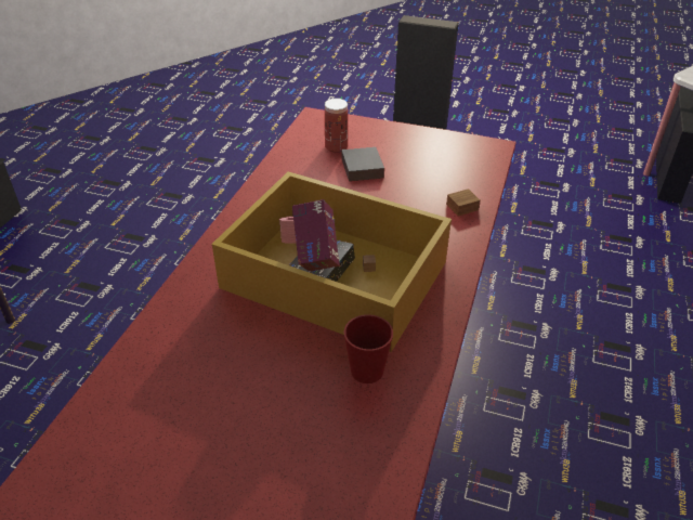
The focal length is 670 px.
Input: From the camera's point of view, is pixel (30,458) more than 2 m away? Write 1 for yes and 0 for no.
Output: 0
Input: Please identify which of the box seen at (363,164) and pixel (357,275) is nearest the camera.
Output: pixel (357,275)
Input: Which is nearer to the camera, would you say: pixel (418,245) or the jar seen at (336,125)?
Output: pixel (418,245)
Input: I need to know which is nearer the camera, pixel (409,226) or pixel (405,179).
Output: pixel (409,226)
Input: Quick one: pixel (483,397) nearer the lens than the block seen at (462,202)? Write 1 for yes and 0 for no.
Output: 0
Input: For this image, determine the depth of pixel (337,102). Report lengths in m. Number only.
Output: 1.79
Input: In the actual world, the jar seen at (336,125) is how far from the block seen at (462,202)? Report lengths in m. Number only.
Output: 0.41
